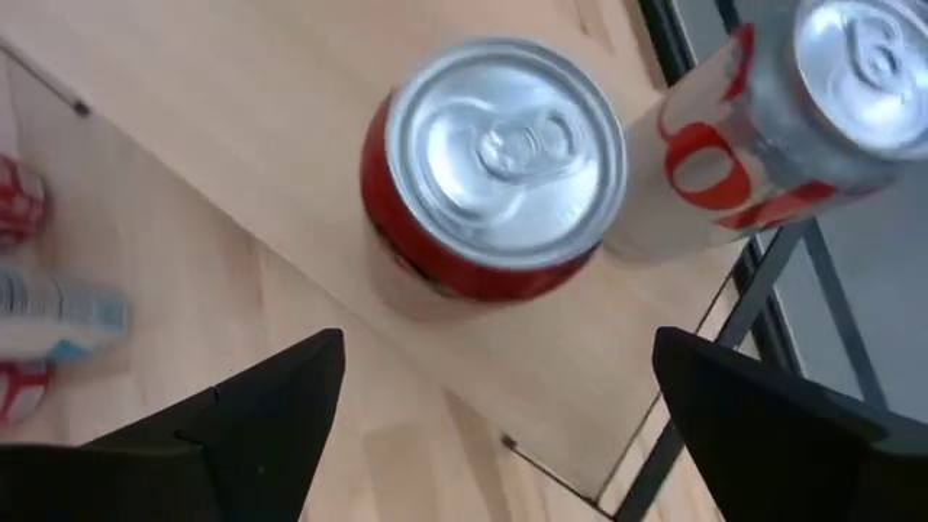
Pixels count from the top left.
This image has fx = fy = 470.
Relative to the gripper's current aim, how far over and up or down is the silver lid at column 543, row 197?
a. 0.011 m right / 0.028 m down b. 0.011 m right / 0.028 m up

b. 0.011 m right / 0.028 m up

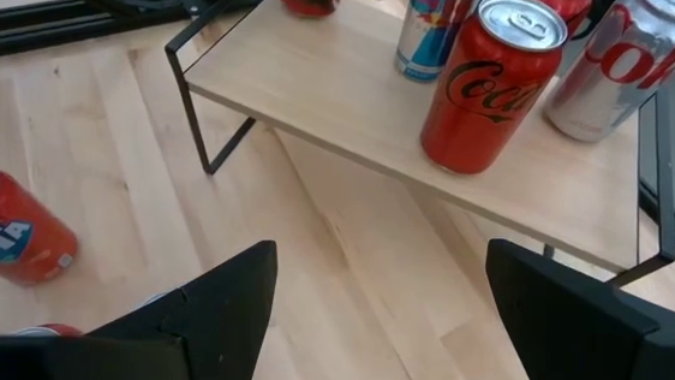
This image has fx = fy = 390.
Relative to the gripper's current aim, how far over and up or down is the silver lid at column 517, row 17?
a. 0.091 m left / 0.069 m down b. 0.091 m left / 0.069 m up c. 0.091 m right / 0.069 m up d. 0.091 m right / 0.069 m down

c. 0.091 m right / 0.069 m up

